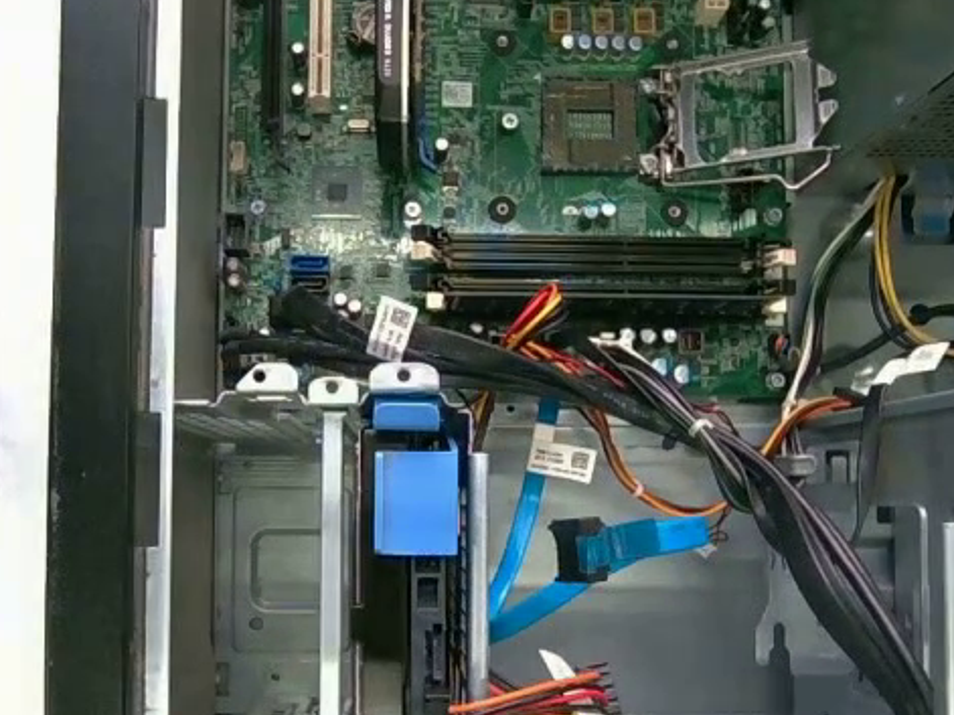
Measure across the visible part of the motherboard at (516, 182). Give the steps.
Real span ≈ 23.7 cm
Edge pixels: (225, 182), (776, 182)
Span in pixels = 776 - 225 = 551 px
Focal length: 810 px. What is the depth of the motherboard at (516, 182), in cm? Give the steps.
Distance = focal length * real span / span in pixels = 810 * 23.7 / 551 = 34.8 cm
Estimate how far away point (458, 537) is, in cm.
21.0
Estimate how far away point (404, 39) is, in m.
0.280
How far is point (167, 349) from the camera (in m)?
0.191
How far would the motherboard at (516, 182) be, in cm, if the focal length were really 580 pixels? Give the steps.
Distance = focal length * real span / span in pixels = 580 * 23.7 / 551 = 24.9 cm
